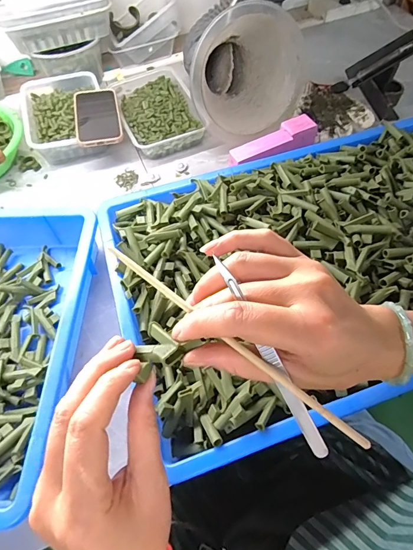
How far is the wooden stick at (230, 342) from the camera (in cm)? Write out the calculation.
Edge pixels: (112, 247), (369, 448)
Real size ≈ 19.6 cm
Size in the image = √((369 - 112)² + (448 - 247)²) = 326 px
Focal length ≈ 360 px
Depth = focal length · real size / size in the image = 360 · 19.6 / 326 = 21.6 cm
